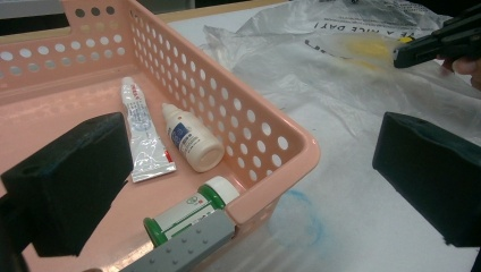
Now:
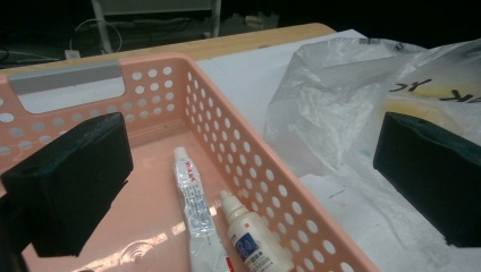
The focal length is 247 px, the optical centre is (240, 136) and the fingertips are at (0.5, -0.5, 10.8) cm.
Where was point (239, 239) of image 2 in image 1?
[173, 129]
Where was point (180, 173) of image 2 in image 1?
[125, 92]
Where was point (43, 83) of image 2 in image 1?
out of view
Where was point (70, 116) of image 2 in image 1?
[18, 51]
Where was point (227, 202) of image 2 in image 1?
[165, 108]
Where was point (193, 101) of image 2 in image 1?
[141, 40]
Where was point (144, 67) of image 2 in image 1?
[86, 4]
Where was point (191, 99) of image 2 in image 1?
[138, 38]
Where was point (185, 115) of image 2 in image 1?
[135, 57]
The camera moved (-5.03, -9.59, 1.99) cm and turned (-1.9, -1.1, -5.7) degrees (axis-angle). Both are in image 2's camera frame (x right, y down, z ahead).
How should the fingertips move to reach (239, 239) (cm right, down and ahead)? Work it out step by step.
In image 1: (173, 129)
Lens distortion: small
Corrected for the turn = (173, 129) rotated by (1.9, 1.1, 5.7) degrees = (179, 114)
Parallax in y = 114 − 239 = -125 px
Pixels from centre = 114 − 136 = -22 px
Depth = (focal length × move down − pixels from centre × move ahead) / parallax = (247 × (-9.59) − (-22) × 1.99) / (-125) = (-2368.73 − (-43.78)) / (-125) = -2324.95 / (-125) = 18.6 cm
Right of the camera = (x − centre x) × depth / focal length = (239 − 240) × 18.6 / 247 = -0.1 cm
Down from the camera = (y − centre y) × depth / focal length = (239 − 136) × 18.6 / 247 = 7.8 cm
From the fingertips = (right, down, depth) − fingertips = (-0.1, 7.8, 18.6) − (0.5, -0.5, 10.8) = (-0.6, 8.3, 7.8) cm
Is that point where the fingertips would close? no
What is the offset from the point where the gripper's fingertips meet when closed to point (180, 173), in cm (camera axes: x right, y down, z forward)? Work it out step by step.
In image 1: (125, 92)
Lens distortion: small
Corrected for the turn = (125, 92) rotated by (1.9, 1.1, 5.7) degrees = (135, 73)
Parallax in y = 73 − 173 = -100 px
Pixels from centre = 73 − 136 = -63 px
Depth = (focal length × move down − pixels from centre × move ahead) / parallax = (247 × (-9.59) − (-63) × 1.99) / (-100) = (-2368.73 − (-125.37)) / (-100) = -2243.36 / (-100) = 22.4 cm
Right of the camera = (x − centre x) × depth / focal length = (180 − 240) × 22.4 / 247 = -5.4 cm
Down from the camera = (y − centre y) × depth / focal length = (173 − 136) × 22.4 / 247 = 3.4 cm
From the fingertips = (right, down, depth) − fingertips = (-5.4, 3.4, 22.4) − (0.5, -0.5, 10.8) = (-5.9, 3.9, 11.6) cm
Is that point where the fingertips would close? no
